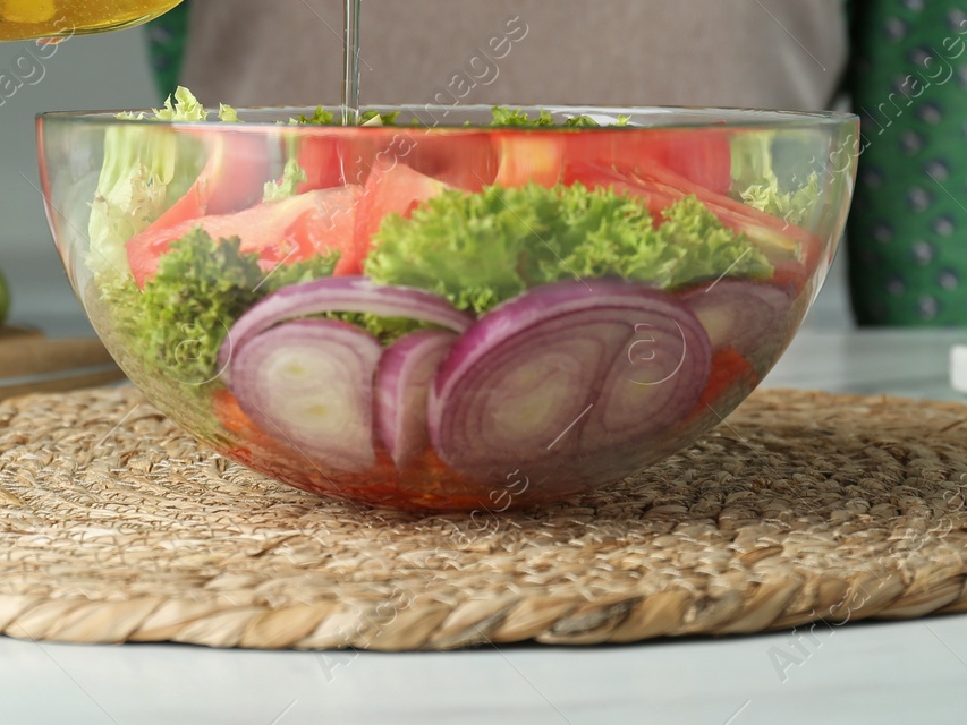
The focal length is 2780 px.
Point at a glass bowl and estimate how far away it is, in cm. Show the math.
Location: (444, 281)
Edges: (75, 289), (822, 281)
Size in the image = sqrt((822 - 75)^2 + (289 - 281)^2) = 747 px
Real size ≈ 16.1 cm
Depth = focal length * real size / size in the image = 2780 * 16.1 / 747 = 59.9 cm
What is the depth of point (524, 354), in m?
0.59
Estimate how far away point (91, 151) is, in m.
0.63
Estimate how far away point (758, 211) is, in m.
0.61
